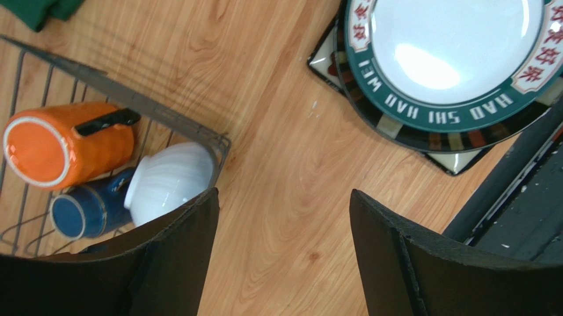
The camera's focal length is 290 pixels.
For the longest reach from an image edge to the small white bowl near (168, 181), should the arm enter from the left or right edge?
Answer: Right
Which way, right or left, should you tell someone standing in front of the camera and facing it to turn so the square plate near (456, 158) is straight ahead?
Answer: Left
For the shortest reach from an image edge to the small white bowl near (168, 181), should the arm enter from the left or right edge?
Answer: Left
